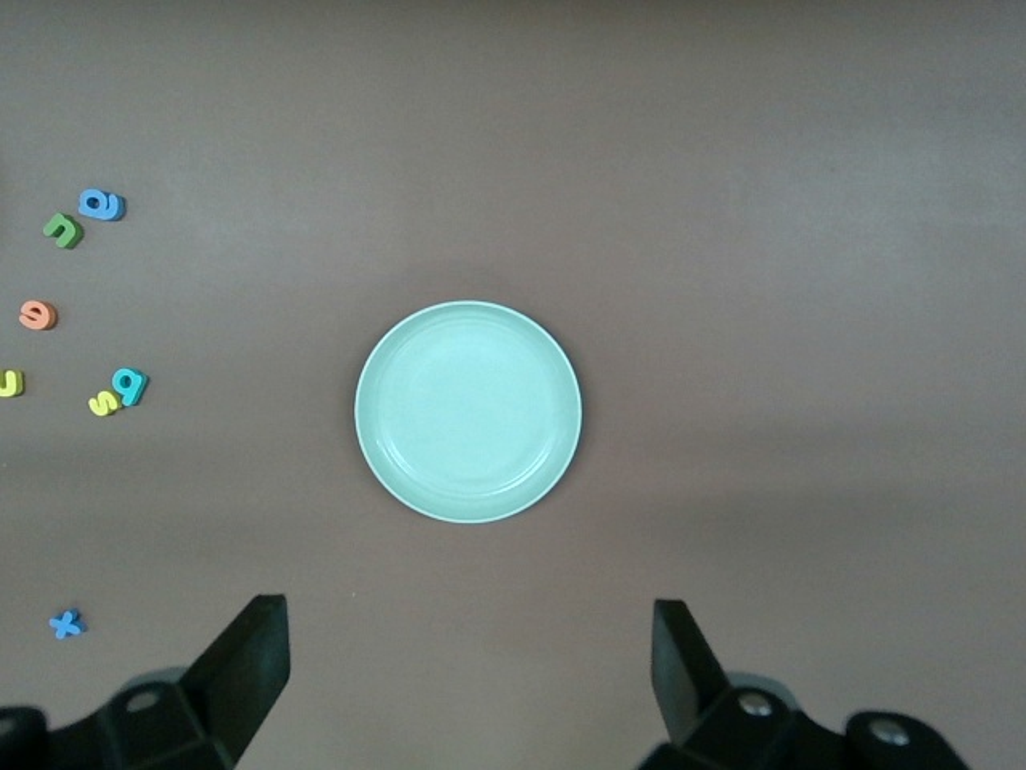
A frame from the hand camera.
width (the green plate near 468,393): 0.198 meters
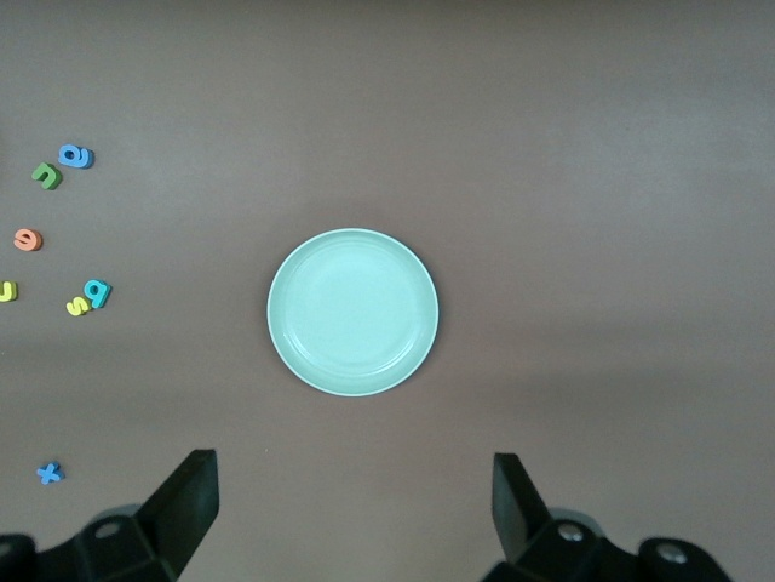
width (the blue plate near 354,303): 0.197 meters
